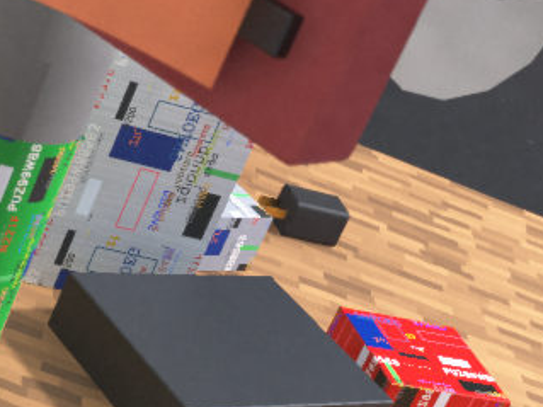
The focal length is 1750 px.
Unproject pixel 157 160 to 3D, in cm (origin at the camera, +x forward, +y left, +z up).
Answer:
(90.6, 5.9, 2.2)

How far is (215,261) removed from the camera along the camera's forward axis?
1023 mm

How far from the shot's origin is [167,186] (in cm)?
91.5

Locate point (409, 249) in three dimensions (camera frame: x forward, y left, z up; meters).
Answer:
(1.182, -0.092, -0.031)

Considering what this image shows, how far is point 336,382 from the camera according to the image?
892 mm

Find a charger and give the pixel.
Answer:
(307, 215)

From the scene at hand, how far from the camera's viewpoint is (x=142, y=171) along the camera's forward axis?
90.6cm

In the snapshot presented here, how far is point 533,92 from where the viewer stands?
4.854 feet

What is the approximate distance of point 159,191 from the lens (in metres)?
0.915

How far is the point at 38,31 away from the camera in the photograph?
26.90 inches

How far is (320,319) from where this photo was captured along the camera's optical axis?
103.1cm
